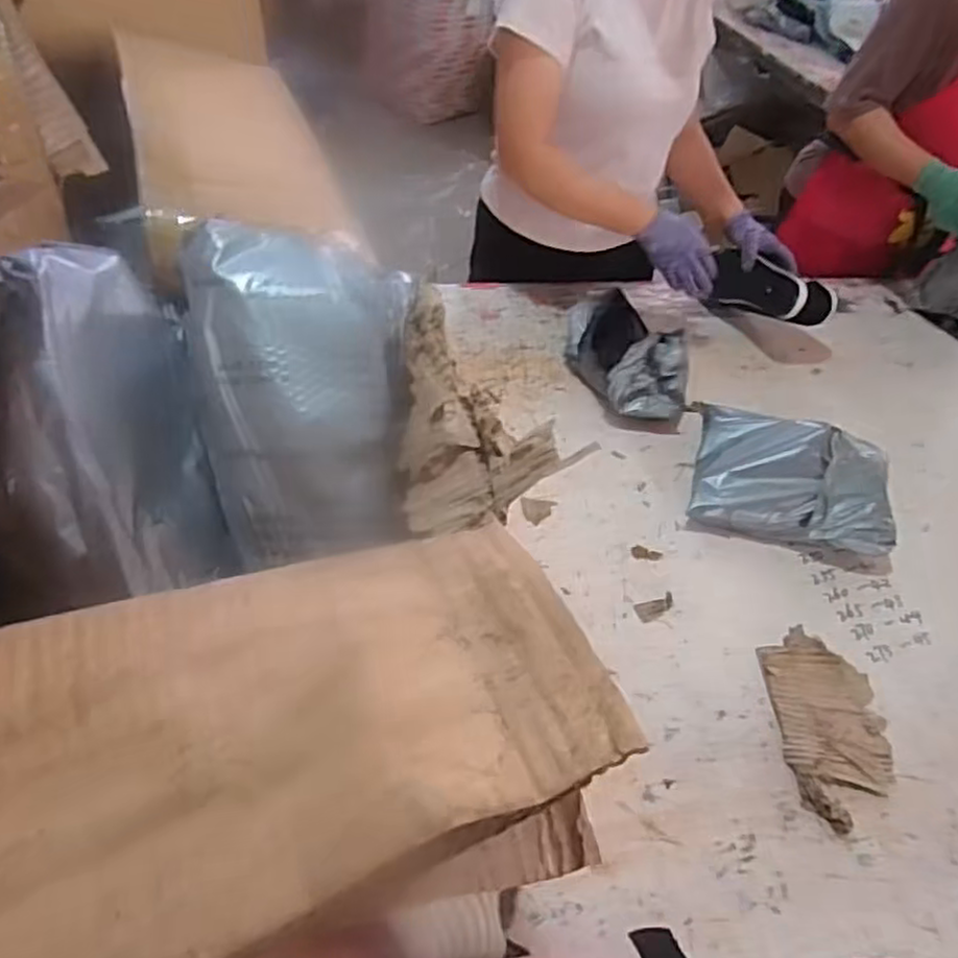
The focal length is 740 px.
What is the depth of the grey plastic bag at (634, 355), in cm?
117.6
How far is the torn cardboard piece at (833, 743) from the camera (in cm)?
82.5
